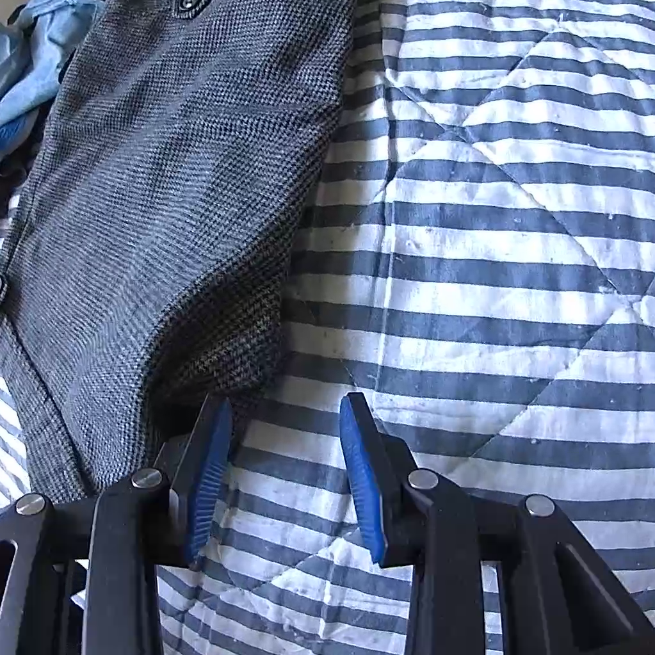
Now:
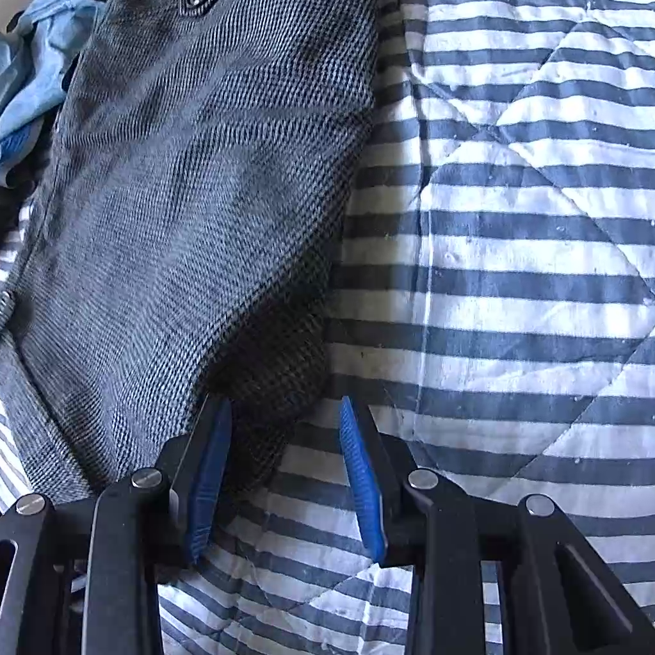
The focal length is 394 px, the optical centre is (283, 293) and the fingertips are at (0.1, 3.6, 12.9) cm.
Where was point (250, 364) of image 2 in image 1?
[209, 336]
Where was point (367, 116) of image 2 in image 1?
[332, 113]
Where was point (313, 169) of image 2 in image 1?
[276, 163]
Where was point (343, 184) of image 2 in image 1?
[300, 175]
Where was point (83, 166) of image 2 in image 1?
[69, 154]
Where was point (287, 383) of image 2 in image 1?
[244, 354]
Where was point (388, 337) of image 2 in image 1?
[350, 319]
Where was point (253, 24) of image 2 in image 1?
[238, 28]
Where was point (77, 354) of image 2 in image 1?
[57, 328]
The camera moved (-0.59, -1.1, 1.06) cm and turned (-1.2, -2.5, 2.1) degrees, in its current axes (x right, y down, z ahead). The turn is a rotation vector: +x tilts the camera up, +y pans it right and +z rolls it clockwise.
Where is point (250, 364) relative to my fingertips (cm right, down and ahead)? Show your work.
In image 1: (209, 336)
Lens distortion: small
Without the rotation = (209, 336) rotated by (1.2, 2.5, -2.1) degrees = (228, 330)
Shift in y = 330 - 364 = -34 px
Pixels from centre = 330 - 293 = 37 px
Depth = (focal length * move down - pixels from centre * move ahead) / shift = (394 * (-1.1) - 37 * 1.06) / (-34) = (-433.4 - 39.22) / (-34) = -472.62 / (-34) = 13.9 cm
Right of the camera = (x - centre x) * depth / focal length = (250 - 283) * 13.9 / 394 = -1.2 cm
Down from the camera = (y - centre y) * depth / focal length = (364 - 293) * 13.9 / 394 = 2.5 cm
From the fingertips = (right, down, depth) - fingertips = (-1.2, 2.5, 13.9) - (0.1, 3.6, 12.9) = (-1.3, -1.1, 1.0) cm
Is that point where the fingertips would close? maybe
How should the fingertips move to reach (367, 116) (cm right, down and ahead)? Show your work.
In image 1: (332, 113)
Lens distortion: too large to triangulate
Depth by eye: about 15.1 cm
Right of the camera: about 3.6 cm
Down from the camera: about -7.4 cm
From the fingertips = (right, down, depth) - fingertips = (3.6, -7.4, 15.1) - (0.1, 3.6, 12.9) = (3.5, -11.0, 2.2) cm
Is that point where the fingertips would close? no
